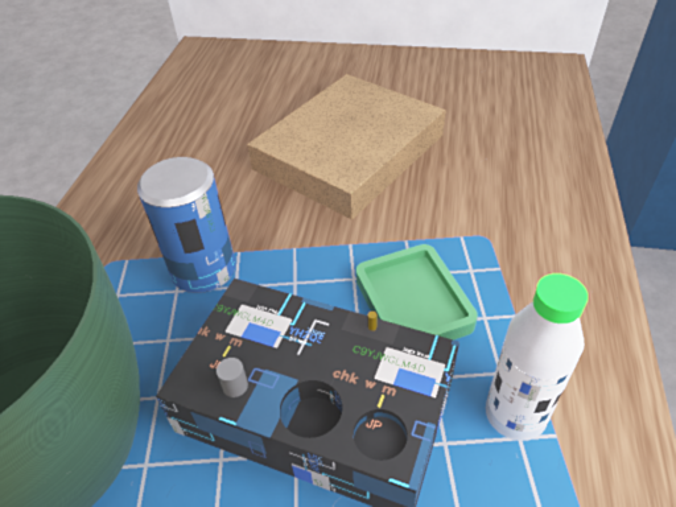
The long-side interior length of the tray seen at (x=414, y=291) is 4 inches.
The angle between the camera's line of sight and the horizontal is 47°.
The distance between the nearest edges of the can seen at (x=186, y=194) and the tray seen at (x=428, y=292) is 5 inches.
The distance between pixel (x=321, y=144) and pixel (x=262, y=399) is 13 inches.
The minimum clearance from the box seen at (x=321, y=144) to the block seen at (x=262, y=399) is 6 inches.
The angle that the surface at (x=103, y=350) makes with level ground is 89°.
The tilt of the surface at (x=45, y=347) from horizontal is 69°.
